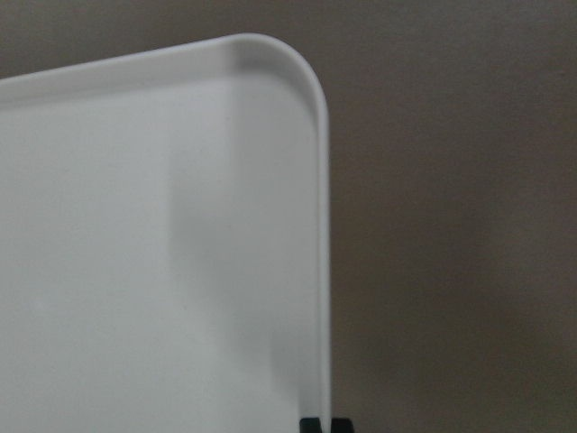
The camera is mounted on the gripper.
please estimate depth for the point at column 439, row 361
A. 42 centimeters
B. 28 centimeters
B.

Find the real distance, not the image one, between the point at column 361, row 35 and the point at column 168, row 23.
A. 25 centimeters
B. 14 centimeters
B.

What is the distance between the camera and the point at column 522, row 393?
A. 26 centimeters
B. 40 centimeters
A.

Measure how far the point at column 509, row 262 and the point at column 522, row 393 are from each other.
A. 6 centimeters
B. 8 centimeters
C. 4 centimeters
B.

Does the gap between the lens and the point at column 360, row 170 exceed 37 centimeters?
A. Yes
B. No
B.

